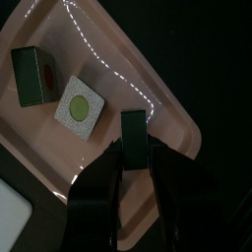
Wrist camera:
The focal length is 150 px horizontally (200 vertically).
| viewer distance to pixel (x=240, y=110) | 18.8 centimeters. |
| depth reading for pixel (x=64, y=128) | 17.2 centimeters. |
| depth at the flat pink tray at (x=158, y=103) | 17.6 centimeters. |
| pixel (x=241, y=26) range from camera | 17.6 centimeters. |
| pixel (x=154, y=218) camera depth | 17.4 centimeters. |
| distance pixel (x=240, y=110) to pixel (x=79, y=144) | 19.7 centimeters. |
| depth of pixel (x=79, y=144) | 17.5 centimeters. |
